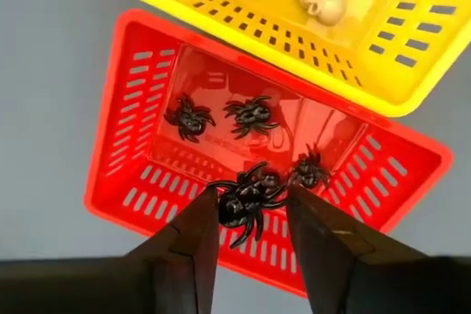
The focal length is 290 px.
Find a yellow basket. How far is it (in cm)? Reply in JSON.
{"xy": [378, 58], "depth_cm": 13.9}
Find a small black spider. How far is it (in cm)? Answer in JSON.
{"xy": [189, 117], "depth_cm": 18.2}
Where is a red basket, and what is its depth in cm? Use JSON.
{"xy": [153, 169], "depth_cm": 20.0}
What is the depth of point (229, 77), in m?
0.172
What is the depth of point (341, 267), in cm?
6.5
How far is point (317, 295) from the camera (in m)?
0.079
